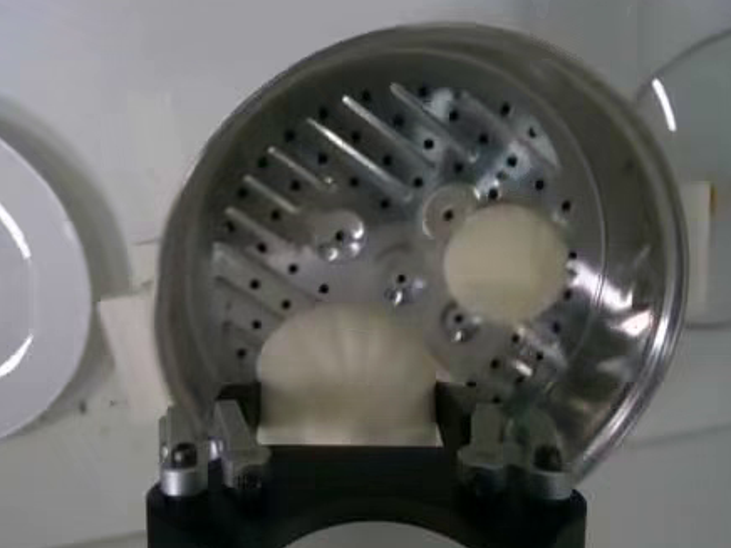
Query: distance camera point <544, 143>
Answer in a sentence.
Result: Point <544, 143> appears at a camera distance of 35.8 centimeters.
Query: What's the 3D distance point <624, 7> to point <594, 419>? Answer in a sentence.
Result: The 3D distance between point <624, 7> and point <594, 419> comes to 36.2 centimeters.
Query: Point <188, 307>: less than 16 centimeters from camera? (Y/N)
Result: N
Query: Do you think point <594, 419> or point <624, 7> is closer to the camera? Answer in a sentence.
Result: In the depth comparison of point <594, 419> and point <624, 7>, the closer one is point <594, 419>.
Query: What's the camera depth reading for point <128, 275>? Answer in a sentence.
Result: Point <128, 275> appears at a camera distance of 48.2 centimeters.
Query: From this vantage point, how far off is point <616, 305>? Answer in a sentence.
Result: The estimated depth of point <616, 305> from the camera is 37.7 centimeters.
